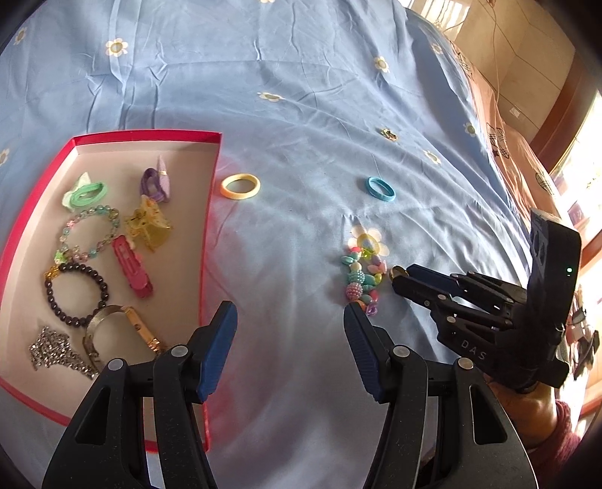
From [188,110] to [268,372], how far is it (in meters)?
0.335

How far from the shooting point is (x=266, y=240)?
0.194 metres

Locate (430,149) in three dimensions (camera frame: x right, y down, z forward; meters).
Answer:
(0.318, -0.222, 0.420)

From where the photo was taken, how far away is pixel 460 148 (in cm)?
47.3

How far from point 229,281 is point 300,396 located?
0.315ft

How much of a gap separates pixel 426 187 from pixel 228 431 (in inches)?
14.27

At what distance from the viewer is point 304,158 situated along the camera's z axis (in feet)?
0.876

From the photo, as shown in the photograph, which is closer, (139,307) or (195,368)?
(195,368)

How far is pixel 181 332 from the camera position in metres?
0.136

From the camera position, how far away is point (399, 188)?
280 millimetres

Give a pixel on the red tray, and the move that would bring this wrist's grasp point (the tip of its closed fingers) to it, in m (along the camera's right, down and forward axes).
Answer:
[182, 263], offset (-0.082, -0.022, 0.033)

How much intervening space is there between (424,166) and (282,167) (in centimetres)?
23.9

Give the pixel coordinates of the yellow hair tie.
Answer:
(241, 186)

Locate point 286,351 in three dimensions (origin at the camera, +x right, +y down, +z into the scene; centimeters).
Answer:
(-0.3, 6.9, 14.4)

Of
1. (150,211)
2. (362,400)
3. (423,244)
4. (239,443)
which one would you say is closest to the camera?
(239,443)

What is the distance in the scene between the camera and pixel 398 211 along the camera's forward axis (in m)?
0.255

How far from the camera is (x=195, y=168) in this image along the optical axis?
0.220 metres

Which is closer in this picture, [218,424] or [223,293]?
[218,424]

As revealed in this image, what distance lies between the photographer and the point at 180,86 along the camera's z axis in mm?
302
